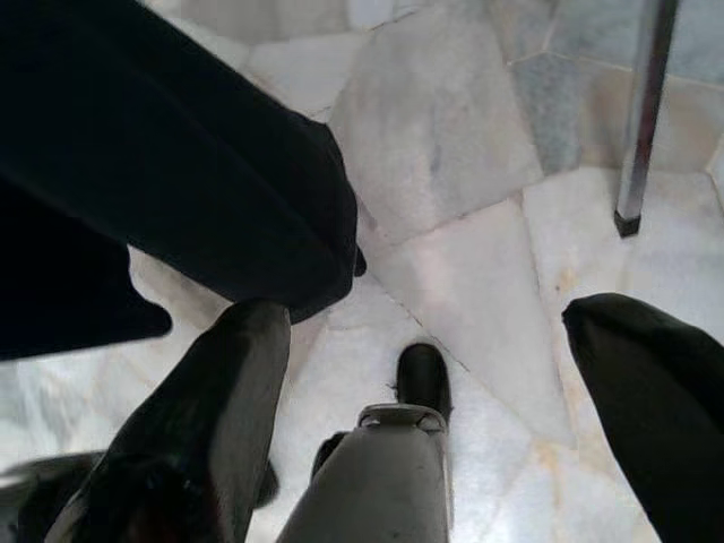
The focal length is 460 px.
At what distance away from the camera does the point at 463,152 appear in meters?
0.611

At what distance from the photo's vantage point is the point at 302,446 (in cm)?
64.0

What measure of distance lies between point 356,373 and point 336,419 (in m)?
0.071

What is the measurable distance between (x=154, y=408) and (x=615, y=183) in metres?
0.631

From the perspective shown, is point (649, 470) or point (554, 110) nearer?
point (649, 470)

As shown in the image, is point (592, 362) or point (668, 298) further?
point (668, 298)

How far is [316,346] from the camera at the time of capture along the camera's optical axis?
24.98 inches

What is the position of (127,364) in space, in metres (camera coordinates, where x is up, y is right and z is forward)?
(-0.150, -0.354, 0.681)

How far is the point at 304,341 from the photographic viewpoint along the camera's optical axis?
0.637 m

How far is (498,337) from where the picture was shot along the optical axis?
1.959ft

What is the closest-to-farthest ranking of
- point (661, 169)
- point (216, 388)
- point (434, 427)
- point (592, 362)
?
point (216, 388)
point (592, 362)
point (434, 427)
point (661, 169)

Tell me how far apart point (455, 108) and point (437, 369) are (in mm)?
352

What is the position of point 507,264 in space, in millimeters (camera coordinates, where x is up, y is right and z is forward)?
(2, 190, 597)

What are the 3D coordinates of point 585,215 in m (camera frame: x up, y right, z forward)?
(0.064, 0.285, 0.580)

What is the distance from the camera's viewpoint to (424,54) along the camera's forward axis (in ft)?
2.058

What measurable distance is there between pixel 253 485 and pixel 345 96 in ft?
2.068

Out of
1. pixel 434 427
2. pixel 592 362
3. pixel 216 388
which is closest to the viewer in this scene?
pixel 216 388

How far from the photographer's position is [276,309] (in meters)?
0.096

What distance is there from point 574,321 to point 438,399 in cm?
51.6

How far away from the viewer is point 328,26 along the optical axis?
2.131 ft

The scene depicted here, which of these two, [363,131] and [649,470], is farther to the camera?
[363,131]

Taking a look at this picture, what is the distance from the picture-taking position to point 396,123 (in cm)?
62.9

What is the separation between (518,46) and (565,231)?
252 millimetres
